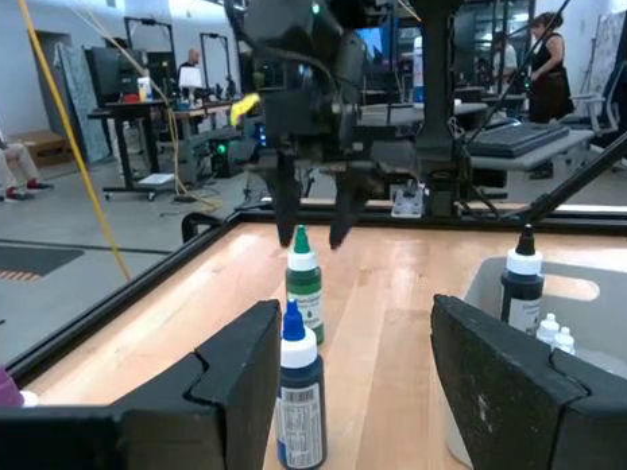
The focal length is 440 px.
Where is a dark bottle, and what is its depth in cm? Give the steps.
Location: (525, 288)
Endpoints: (502, 277), (543, 279)
Size in the image = √((543 − 502)² + (279 − 277)²) = 41 px
Physical size ≈ 2.9 cm
Distance = focal length × physical size / size in the image = 440 × 2.9 / 41 = 31.1 cm
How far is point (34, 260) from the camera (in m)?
3.042
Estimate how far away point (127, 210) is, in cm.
407.4
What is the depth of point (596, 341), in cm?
39.4
